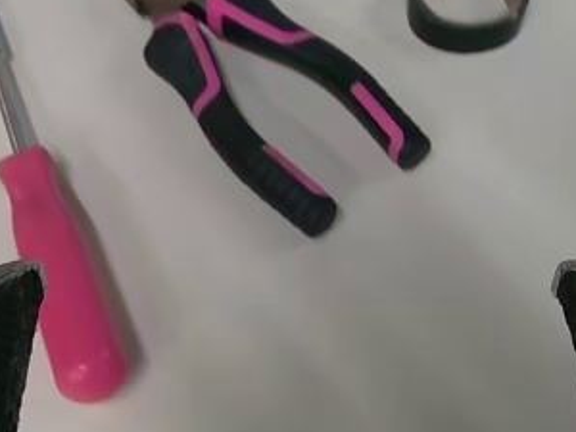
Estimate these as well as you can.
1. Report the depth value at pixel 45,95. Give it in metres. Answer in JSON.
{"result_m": 0.268}
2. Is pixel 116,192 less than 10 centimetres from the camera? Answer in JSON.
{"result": false}
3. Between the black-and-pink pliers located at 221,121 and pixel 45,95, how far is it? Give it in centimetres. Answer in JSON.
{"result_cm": 7.2}
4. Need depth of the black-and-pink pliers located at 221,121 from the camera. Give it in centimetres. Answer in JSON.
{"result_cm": 24.2}
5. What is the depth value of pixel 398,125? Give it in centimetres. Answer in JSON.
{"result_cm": 24.0}
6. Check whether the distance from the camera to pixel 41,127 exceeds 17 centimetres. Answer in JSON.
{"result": true}
